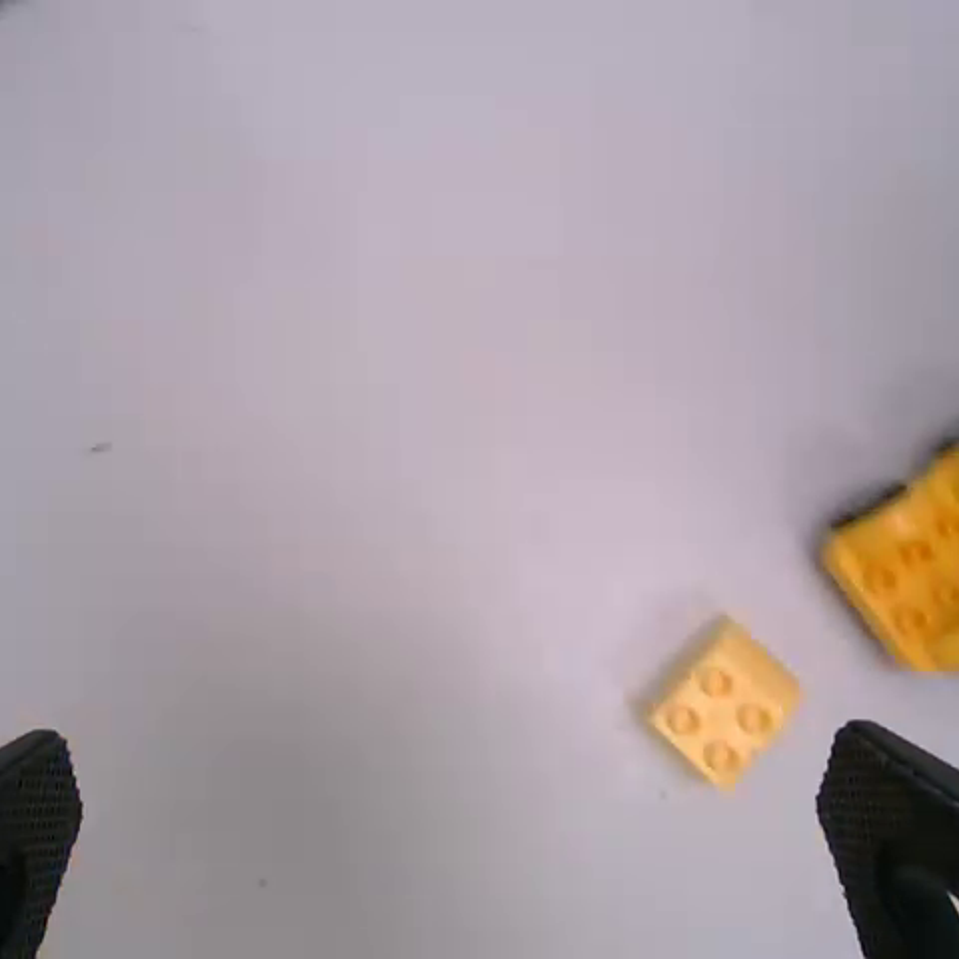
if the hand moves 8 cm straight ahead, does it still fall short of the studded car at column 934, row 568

yes

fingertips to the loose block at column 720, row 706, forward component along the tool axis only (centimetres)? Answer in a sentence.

Moving straight along its axis, the tool tip reaches the level of the loose block at column 720, row 706 after 12.2 cm.

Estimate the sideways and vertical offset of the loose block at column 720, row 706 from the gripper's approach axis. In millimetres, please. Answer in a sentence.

To center the loose block at column 720, row 706 on the tool axis, the gripper moves 86 mm right and 100 mm down.

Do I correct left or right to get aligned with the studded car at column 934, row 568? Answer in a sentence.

The side of the gripper that the studded car at column 934, row 568 is on is the right.

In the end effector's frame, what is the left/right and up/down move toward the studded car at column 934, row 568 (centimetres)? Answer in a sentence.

Aligning the claw with the studded car at column 934, row 568 in the gripper's own frame takes 15.9 cm right and 6.4 cm down.

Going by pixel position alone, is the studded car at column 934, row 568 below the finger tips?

No.

